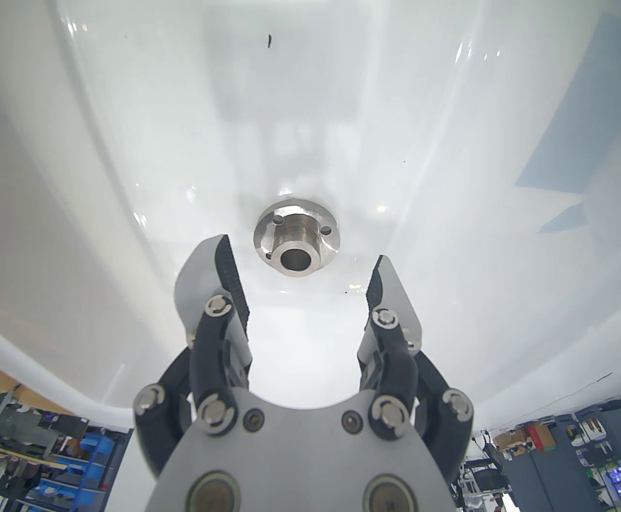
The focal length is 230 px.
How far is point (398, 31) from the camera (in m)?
0.088
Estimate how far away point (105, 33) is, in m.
0.087
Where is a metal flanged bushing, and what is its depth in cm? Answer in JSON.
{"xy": [296, 236], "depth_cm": 13.3}
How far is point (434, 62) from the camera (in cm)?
9.4
